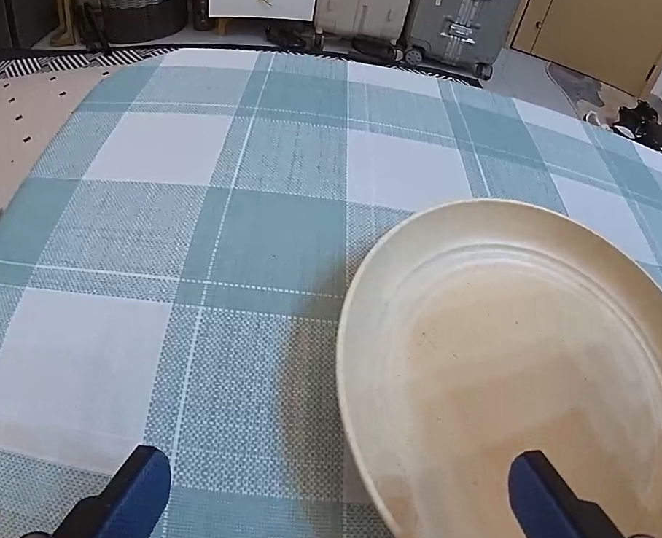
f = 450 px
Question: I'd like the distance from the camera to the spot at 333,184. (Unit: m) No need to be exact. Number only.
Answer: 0.30

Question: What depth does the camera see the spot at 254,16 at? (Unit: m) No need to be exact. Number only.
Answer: 1.69

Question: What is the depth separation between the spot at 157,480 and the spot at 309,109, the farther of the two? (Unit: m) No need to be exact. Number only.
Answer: 0.27

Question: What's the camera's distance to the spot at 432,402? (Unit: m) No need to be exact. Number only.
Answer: 0.21

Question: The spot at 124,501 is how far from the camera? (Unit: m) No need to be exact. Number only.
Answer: 0.08

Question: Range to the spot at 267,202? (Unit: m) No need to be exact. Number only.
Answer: 0.28

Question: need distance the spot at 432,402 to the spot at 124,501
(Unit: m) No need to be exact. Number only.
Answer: 0.16

